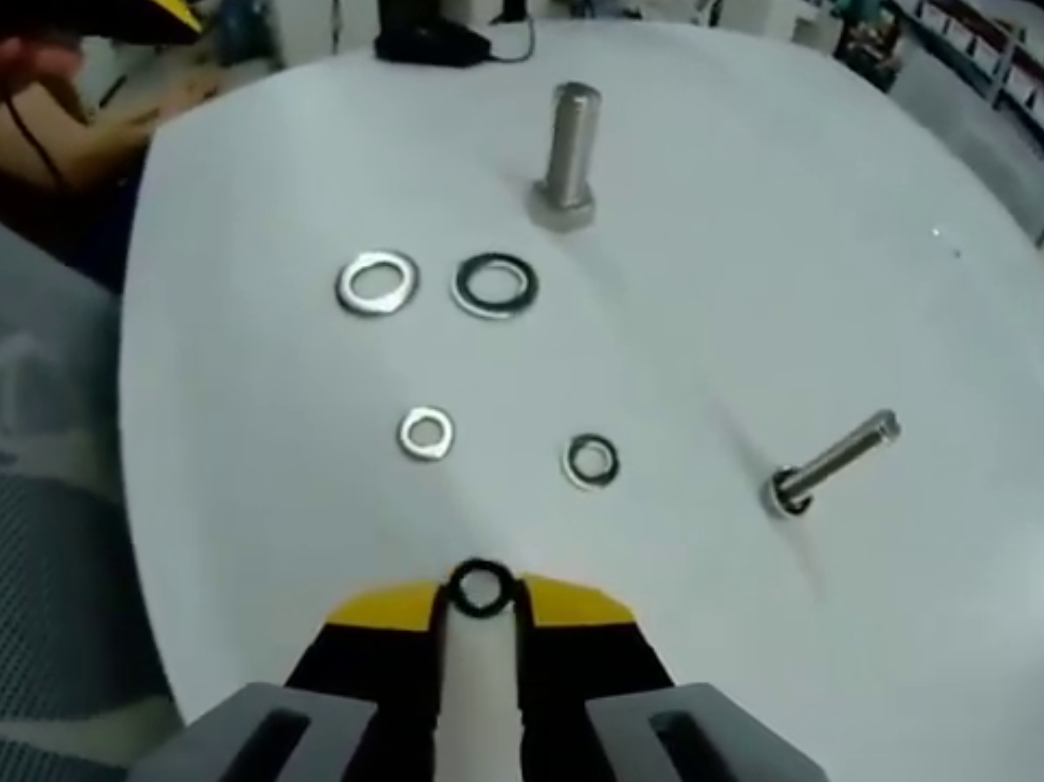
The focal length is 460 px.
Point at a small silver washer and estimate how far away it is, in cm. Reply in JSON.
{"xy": [425, 414], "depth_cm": 15.7}
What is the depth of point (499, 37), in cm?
37.4
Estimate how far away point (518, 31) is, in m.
0.39
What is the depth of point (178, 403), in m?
0.16
